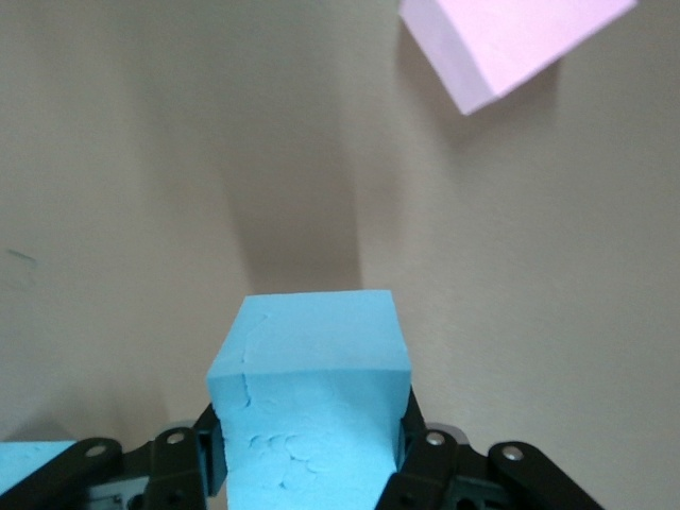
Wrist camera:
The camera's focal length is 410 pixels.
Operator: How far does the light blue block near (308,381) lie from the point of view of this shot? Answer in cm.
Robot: 11.5 centimetres
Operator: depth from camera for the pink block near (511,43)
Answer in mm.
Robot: 156 millimetres
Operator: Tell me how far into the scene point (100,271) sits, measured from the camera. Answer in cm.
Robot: 25.5 centimetres
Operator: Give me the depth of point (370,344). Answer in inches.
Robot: 5.0 inches
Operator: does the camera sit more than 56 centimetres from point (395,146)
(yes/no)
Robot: no
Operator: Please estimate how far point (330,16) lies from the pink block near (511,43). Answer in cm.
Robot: 10.3 centimetres
